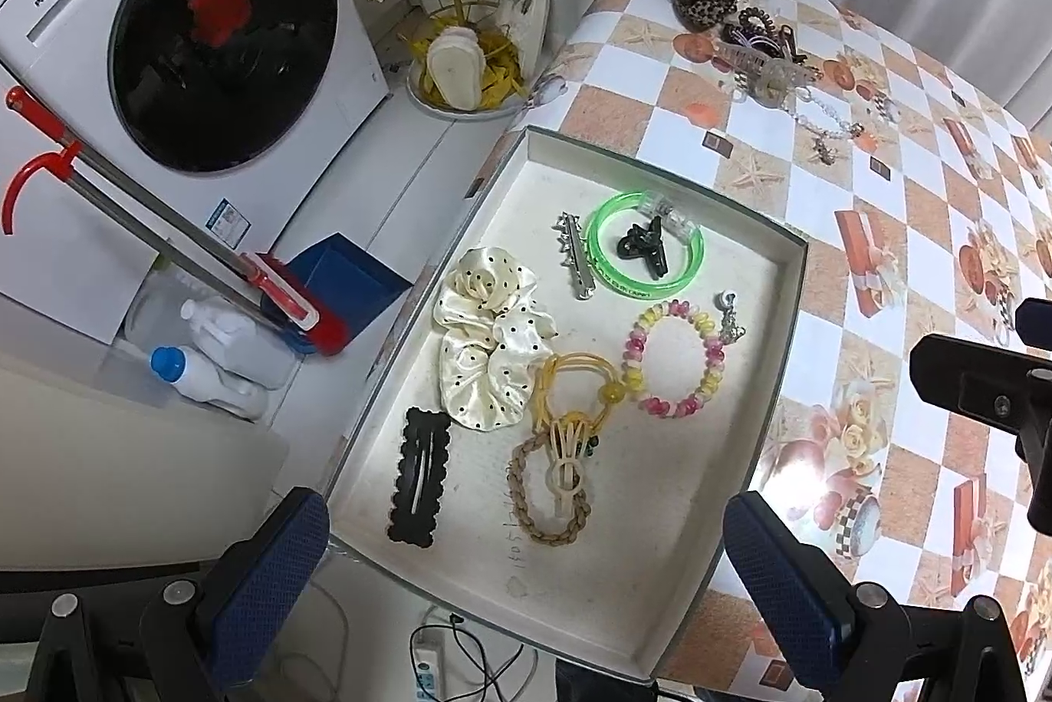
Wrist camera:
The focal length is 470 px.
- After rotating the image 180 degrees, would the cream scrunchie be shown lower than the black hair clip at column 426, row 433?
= yes
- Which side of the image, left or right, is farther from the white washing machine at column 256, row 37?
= right
